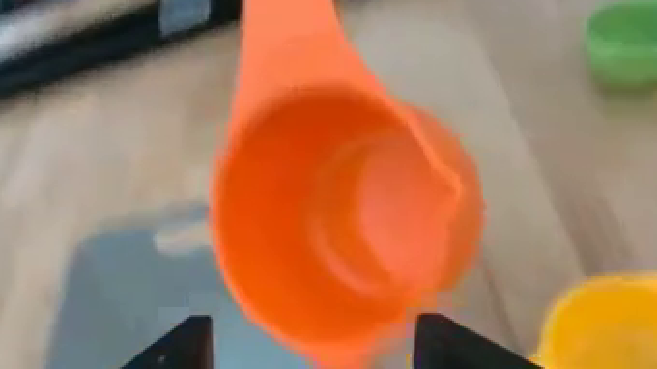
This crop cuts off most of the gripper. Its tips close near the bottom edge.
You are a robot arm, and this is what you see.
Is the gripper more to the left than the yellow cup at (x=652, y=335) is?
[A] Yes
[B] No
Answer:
[A] Yes
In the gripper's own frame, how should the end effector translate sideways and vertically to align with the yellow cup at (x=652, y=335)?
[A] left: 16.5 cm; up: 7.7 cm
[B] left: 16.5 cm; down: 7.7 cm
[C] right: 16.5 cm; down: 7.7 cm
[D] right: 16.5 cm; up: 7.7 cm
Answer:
[C] right: 16.5 cm; down: 7.7 cm
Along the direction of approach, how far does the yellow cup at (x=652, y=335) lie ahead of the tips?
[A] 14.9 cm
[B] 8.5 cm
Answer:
[A] 14.9 cm
